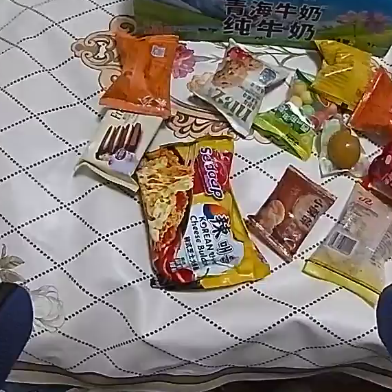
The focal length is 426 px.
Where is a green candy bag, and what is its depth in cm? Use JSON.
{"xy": [285, 122], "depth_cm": 41.6}
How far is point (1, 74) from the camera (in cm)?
44.3
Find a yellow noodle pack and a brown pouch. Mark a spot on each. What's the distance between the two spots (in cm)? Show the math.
Yellow noodle pack: at (196, 224), depth ≈ 36.2 cm
Brown pouch: at (288, 211), depth ≈ 37.8 cm
Gap across the image ≈ 8.4 cm
Depth gap = 37.8 − 36.2 = 1.6 cm
Total distance = √(gap across the image² + depth gap²) = √(8.4² + 1.6²) = 8.6 cm
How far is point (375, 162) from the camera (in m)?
0.394
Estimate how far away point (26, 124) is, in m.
0.411
